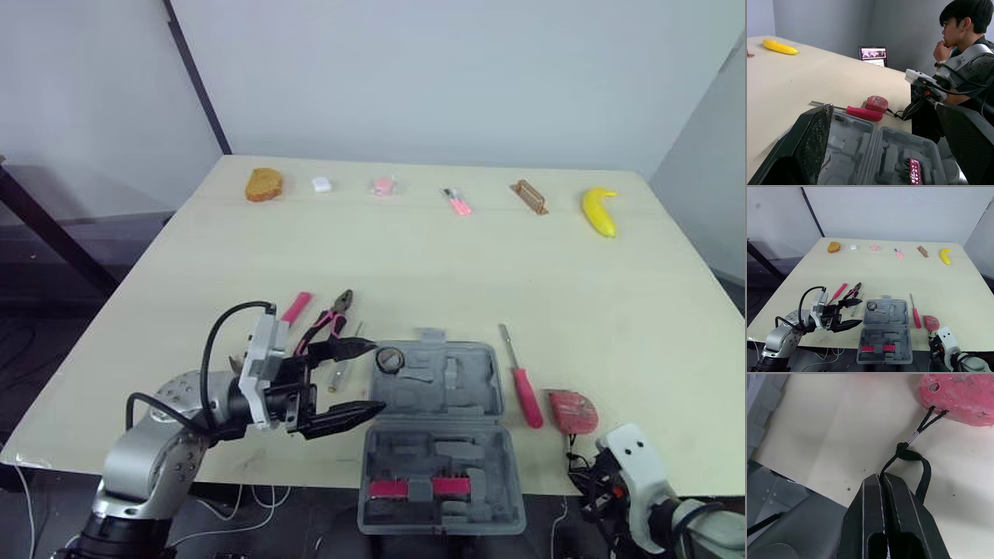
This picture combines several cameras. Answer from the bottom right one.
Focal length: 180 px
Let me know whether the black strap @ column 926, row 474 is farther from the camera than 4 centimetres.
Yes
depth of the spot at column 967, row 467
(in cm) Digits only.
9.8
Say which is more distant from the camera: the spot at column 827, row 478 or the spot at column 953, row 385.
spot at column 827, row 478
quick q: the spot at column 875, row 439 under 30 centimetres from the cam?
Yes
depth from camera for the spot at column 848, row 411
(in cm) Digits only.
11.2
